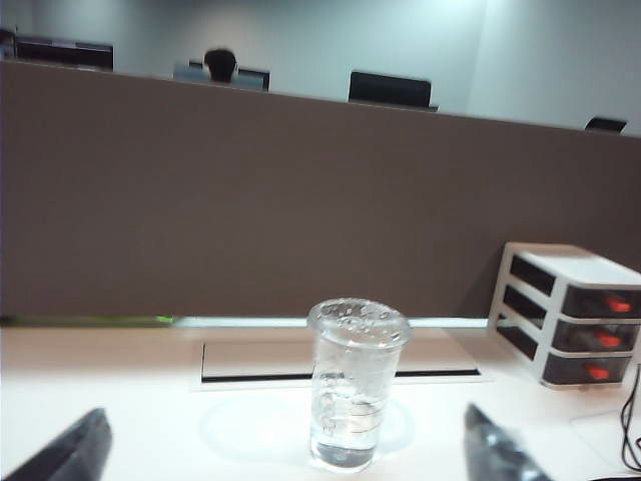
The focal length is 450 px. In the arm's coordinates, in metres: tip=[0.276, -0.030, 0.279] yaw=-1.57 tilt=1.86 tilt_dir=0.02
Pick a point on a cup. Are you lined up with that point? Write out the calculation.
Cup: pixel (356, 386)
Spot straight below the gripper: below the picture
Error right in the picture ≈ 0.045 m
Error up in the picture ≈ 0.280 m
Picture right, in the arm's axes = (cos(yaw), sin(yaw)) = (cos(-1.57), sin(-1.57)) = (0.001, -1.000)
Picture up, in the arm's axes = (-sin(yaw), cos(yaw)) = (1.000, 0.001)
Move = error right × picture right + error up × picture up = 0.045 × (0.001, -1.000) + 0.280 × (1.000, 0.001) = (0.280, -0.045) m
New position = tip + move = (0.276, -0.030) + (0.280, -0.045) = (0.556, -0.075) m
Distance to move = √(0.280² + (-0.045)²) = 0.284 m
Lined up (within 0.02 m)? 0.284 ≥ 0.02, so no
